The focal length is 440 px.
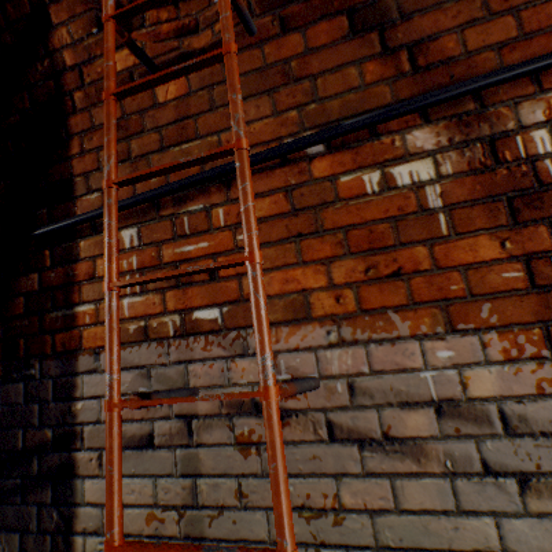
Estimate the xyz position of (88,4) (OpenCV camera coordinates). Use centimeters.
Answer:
(-78, -113, 164)

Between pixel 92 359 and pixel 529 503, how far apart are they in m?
1.46

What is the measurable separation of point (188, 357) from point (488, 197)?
1108 mm

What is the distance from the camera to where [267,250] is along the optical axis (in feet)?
5.10

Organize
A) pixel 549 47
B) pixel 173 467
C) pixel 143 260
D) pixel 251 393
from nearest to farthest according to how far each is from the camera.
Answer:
pixel 251 393
pixel 549 47
pixel 173 467
pixel 143 260

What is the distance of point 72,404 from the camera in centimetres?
172

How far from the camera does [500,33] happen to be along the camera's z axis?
1374 millimetres

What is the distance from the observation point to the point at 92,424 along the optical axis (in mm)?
1679

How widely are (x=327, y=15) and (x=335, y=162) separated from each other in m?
0.52

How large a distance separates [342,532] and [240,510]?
12.4 inches

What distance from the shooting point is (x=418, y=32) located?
1.43 meters

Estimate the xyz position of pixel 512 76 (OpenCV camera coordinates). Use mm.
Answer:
(682, -588, 1319)

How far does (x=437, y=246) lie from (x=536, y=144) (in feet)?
1.32

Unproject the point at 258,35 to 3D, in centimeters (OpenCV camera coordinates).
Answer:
(-7, -90, 155)

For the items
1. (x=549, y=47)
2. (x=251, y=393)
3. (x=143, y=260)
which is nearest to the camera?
(x=251, y=393)

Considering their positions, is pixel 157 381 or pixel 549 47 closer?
pixel 549 47

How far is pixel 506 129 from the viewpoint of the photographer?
1.37 m

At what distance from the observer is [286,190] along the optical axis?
155 cm

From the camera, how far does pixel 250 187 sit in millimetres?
1119

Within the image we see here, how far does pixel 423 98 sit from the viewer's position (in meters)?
1.38

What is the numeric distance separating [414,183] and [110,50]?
3.57ft

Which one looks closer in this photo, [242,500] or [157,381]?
[242,500]
